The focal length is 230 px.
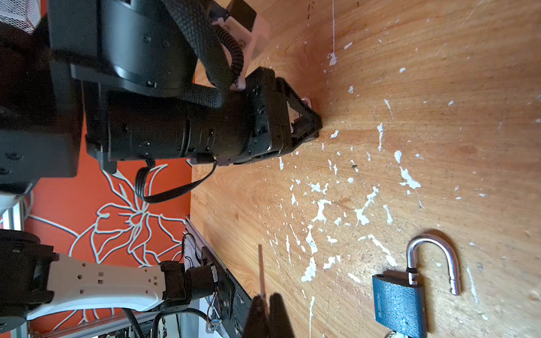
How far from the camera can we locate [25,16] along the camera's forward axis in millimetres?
458

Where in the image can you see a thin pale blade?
(261, 271)

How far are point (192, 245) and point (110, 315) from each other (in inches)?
13.44

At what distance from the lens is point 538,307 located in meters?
0.131

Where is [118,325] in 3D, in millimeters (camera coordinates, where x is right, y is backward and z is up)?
(-472, -714, -456)

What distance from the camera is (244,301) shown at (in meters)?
0.434

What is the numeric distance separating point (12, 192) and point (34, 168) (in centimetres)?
2.8

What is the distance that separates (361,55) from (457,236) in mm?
165

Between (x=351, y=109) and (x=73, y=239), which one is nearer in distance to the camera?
(x=351, y=109)

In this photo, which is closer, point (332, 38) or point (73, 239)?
point (332, 38)

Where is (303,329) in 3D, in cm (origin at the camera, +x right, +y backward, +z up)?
(4.1, -29.3, -19.0)

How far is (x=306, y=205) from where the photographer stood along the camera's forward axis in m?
0.292

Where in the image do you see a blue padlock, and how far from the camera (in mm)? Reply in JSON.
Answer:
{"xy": [398, 307], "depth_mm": 180}

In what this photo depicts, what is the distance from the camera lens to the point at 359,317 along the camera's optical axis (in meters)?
0.226

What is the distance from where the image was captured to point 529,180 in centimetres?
13.5

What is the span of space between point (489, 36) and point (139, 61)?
8.23 inches

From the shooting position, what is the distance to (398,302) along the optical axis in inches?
7.10

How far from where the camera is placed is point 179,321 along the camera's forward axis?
2.917ft

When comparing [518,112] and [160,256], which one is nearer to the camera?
[518,112]
